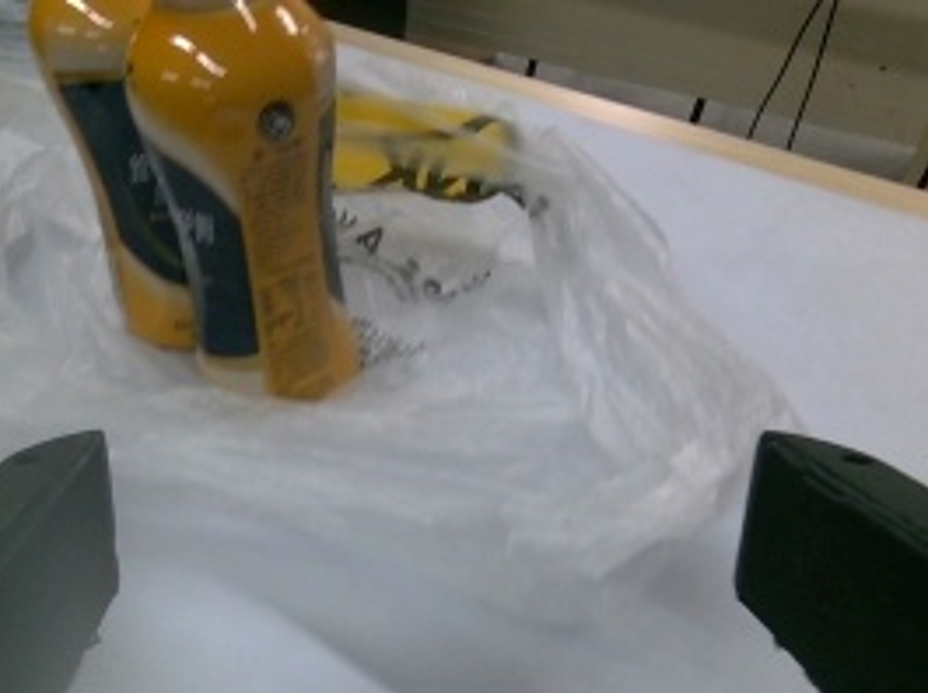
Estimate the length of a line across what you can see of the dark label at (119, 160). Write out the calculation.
Actual size ≈ 7.1 cm
Edges: (91, 83), (163, 277)
Size in pixels = √((163 − 91)² + (277 − 83)²) = 207 px
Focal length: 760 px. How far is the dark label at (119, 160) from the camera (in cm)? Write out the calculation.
Depth = focal length × actual size ÷ size in pixels = 760 × 7.1 ÷ 207 = 26.1 cm
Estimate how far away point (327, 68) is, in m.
0.20
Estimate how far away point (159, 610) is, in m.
0.23
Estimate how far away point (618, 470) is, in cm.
24.7
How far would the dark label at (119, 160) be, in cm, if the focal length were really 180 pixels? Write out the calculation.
Depth = focal length × actual size ÷ size in pixels = 180 × 7.1 ÷ 207 = 6.2 cm
